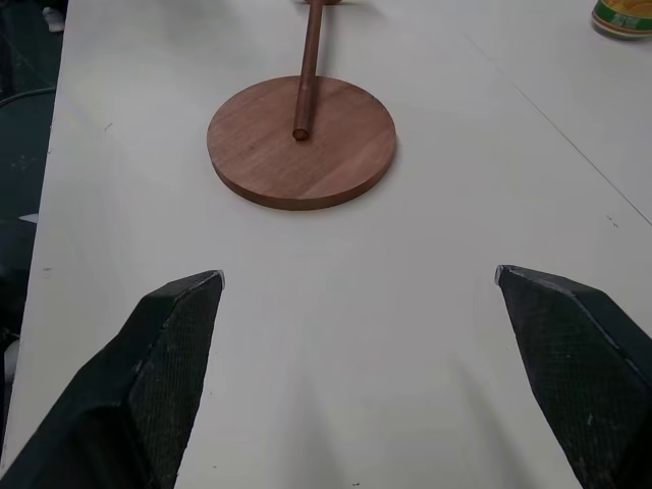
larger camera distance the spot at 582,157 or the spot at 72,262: the spot at 582,157
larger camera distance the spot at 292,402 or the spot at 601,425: the spot at 292,402
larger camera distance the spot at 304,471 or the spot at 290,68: the spot at 290,68
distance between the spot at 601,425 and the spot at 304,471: 5.5 inches
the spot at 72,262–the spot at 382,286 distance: 7.2 inches
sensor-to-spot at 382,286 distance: 9.0 inches
